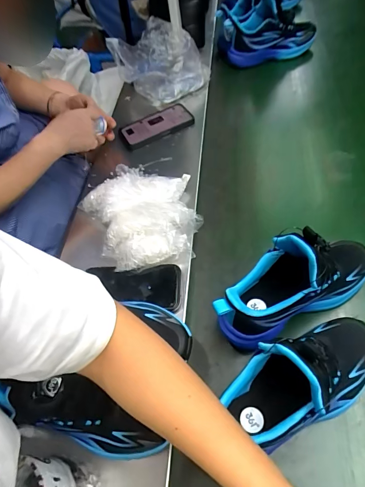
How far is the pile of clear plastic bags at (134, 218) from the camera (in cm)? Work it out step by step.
Edges: (91, 217), (201, 217)
Actual size ≈ 19.0 cm
Apparent size = 201 - 91 = 110 px
Focal length ≈ 320 px
Distance from the camera = focal length * actual size / apparent size = 320 * 19.0 / 110 = 55.3 cm
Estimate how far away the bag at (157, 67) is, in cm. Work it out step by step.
Edges: (149, 18), (186, 95)
Actual size ≈ 20.8 cm
Apparent size = sqrt((186 - 149)^2 + (95 - 18)^2) = 85 px
Distance from the camera = focal length * actual size / apparent size = 320 * 20.8 / 85 = 78.3 cm
